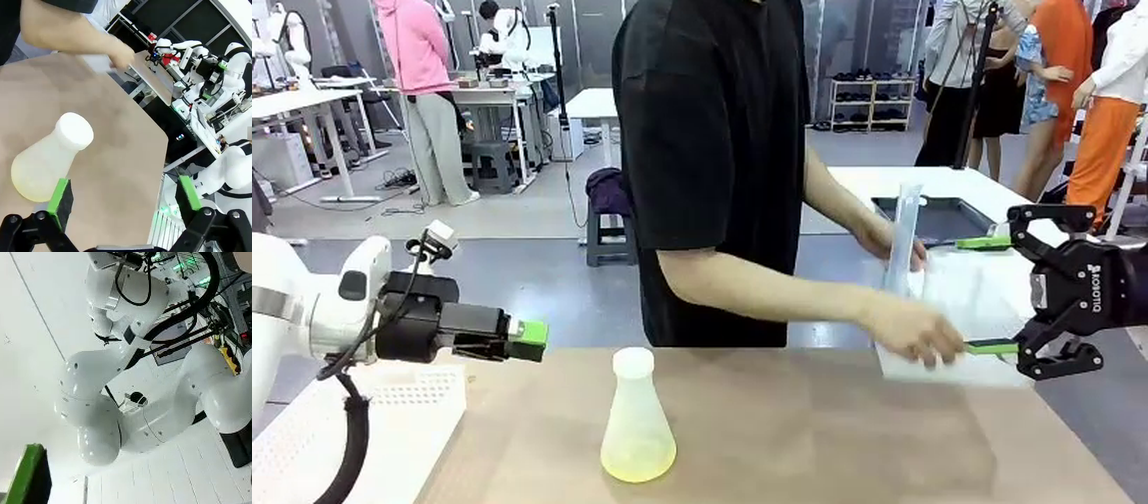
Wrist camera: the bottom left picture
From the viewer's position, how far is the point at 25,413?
195.57 inches

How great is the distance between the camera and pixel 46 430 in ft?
16.727

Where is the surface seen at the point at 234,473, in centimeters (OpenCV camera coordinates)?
(95.1, 86.2, 312.0)

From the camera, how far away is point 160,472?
347.9 centimetres

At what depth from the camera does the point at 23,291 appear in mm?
4341

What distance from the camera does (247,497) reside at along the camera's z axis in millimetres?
2832

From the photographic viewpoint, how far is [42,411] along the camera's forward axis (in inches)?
196.23

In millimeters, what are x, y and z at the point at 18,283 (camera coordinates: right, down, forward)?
(-1320, -1146, 4299)

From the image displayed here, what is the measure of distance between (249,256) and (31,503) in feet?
2.931

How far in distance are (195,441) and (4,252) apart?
3.095 m

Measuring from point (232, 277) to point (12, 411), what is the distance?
3886 millimetres

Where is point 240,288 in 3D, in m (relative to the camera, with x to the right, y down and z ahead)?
(0.616, -0.479, 1.885)

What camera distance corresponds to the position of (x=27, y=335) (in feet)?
14.980

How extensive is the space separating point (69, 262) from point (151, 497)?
2.830 meters

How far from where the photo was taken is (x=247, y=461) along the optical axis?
318.9 centimetres

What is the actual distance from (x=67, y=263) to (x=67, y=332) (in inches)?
34.35

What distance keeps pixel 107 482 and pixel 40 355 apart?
194.3cm

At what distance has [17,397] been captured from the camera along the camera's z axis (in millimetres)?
4870
